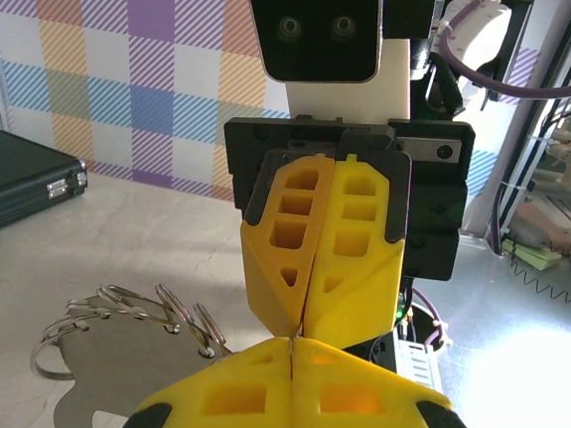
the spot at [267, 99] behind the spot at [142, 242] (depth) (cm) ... 14.3
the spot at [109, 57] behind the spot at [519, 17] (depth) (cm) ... 34.1
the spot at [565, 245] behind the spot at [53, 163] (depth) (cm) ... 10.1
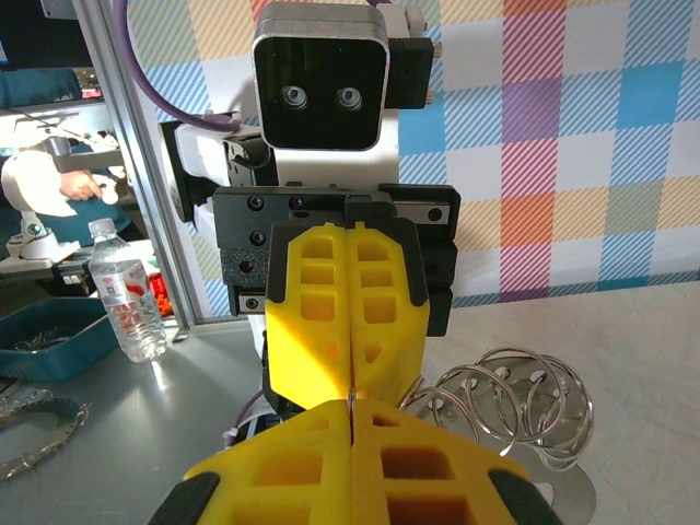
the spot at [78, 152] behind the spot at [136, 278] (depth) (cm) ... 21.5
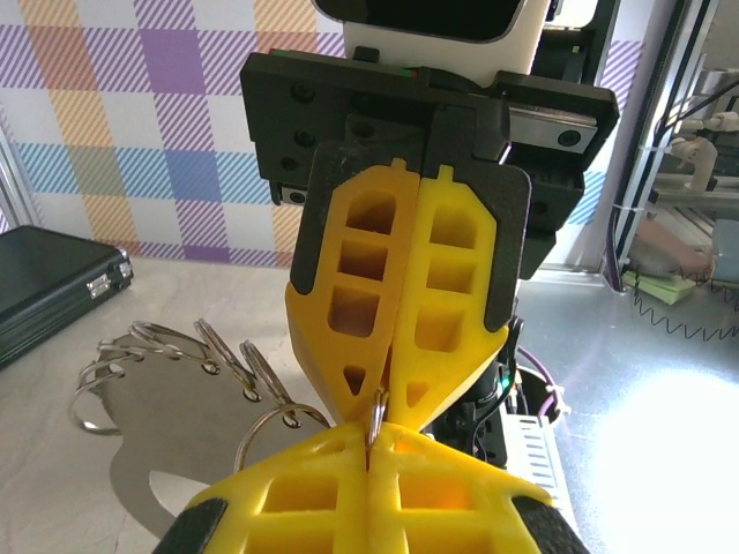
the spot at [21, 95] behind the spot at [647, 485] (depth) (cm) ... 31.6
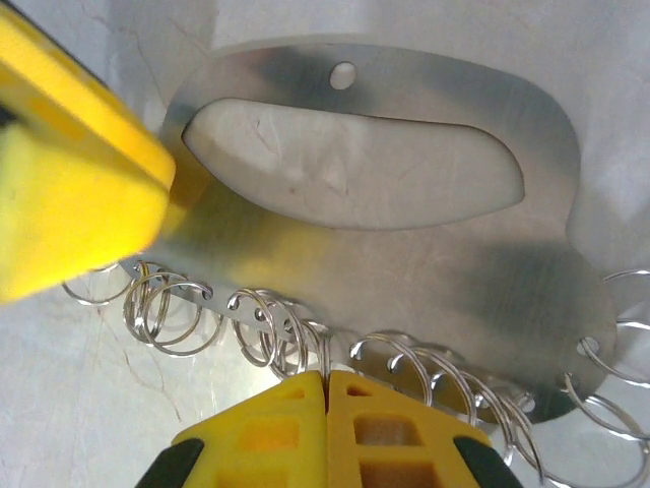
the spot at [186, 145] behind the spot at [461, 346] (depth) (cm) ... 3.8
